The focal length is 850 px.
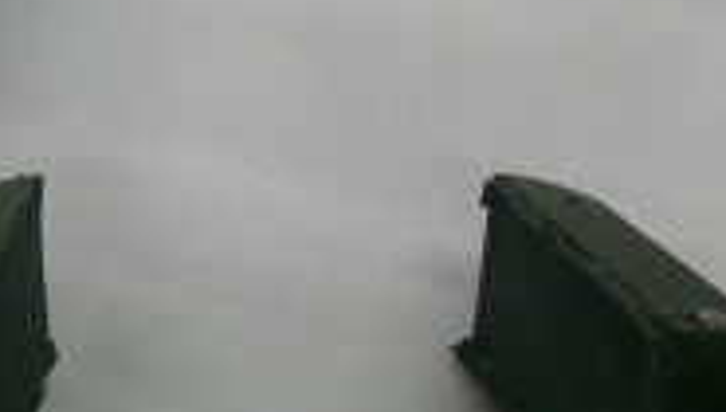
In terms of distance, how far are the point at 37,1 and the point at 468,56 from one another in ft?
0.261

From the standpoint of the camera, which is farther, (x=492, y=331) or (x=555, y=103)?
(x=555, y=103)

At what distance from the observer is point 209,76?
151mm

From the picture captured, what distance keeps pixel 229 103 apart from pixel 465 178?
0.139ft

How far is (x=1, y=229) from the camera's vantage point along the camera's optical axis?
0.275ft

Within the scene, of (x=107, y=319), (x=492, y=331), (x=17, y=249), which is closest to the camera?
(x=17, y=249)

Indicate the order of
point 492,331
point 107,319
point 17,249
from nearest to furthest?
point 17,249 < point 492,331 < point 107,319

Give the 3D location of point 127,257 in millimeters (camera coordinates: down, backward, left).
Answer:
(9, -144, 41)

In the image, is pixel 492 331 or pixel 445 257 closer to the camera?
pixel 492 331

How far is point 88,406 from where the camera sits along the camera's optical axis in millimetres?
137

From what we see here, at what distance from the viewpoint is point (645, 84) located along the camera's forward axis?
0.153 m

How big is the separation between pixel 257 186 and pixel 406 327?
3.4 centimetres

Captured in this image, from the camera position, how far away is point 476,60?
6.04 inches

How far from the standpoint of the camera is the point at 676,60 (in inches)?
6.07

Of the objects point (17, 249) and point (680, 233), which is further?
point (680, 233)

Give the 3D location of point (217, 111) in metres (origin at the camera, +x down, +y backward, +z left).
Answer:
(-0.017, -0.150, 0.026)

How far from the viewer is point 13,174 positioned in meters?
0.133

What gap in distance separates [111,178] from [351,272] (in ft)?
0.148

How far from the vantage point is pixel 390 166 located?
0.149m

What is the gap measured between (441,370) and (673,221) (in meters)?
0.044

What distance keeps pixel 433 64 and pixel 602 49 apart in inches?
1.10

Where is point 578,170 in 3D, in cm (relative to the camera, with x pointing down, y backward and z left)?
(-0.6, -15.0, -3.4)

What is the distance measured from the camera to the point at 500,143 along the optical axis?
0.494 feet
